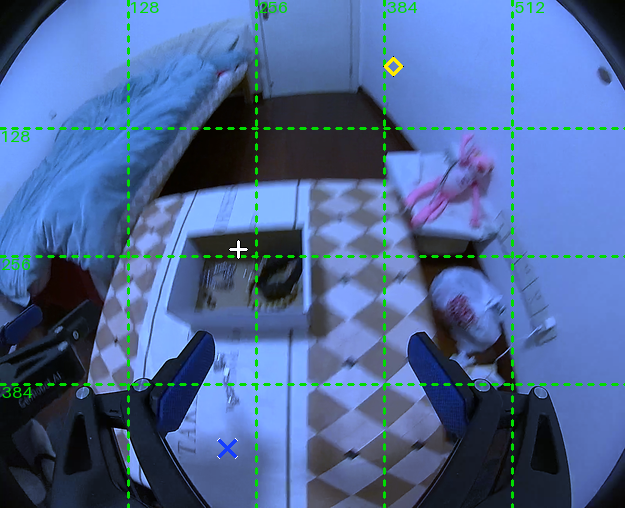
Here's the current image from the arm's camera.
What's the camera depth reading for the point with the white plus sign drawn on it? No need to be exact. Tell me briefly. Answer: Around 35 centimeters.
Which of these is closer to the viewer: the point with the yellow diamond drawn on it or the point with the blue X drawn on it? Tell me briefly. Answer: The point with the blue X drawn on it sits closer.
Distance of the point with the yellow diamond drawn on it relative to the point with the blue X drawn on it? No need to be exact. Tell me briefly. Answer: Close to 182 centimeters.
